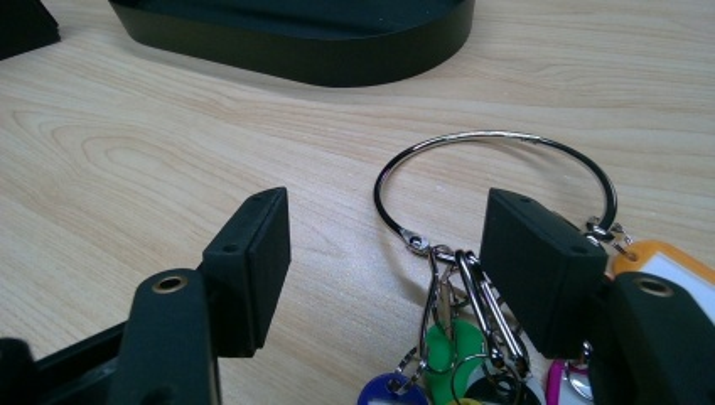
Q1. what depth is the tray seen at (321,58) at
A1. 8.0 in.

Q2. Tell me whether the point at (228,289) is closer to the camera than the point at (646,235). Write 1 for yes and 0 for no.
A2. 1

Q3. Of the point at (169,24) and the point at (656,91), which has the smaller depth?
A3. The point at (656,91).

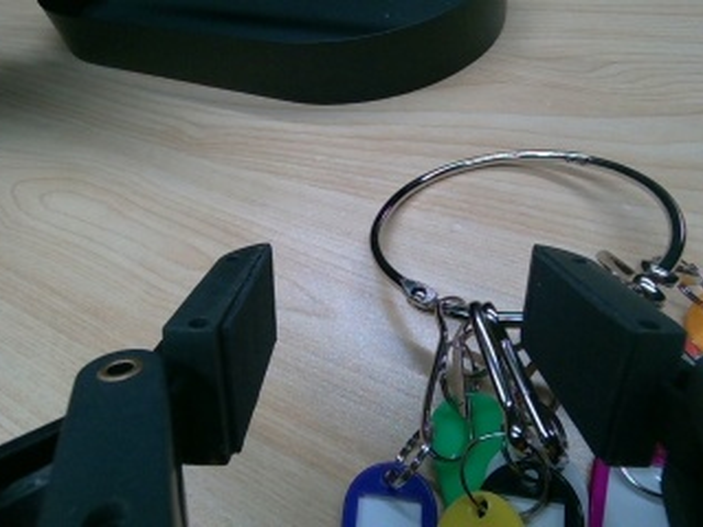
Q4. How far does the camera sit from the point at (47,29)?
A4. 13.0 in.

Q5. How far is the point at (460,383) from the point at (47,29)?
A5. 14.7 in.

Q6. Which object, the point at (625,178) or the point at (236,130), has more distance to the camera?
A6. The point at (236,130).

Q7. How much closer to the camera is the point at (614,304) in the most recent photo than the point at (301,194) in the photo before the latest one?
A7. 3.9 in.

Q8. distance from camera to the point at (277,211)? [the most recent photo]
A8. 7.2 in.

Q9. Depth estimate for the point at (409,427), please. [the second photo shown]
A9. 4.9 in.

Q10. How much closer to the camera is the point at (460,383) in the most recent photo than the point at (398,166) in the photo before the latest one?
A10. 2.2 in.

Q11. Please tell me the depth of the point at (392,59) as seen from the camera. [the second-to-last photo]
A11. 8.0 in.

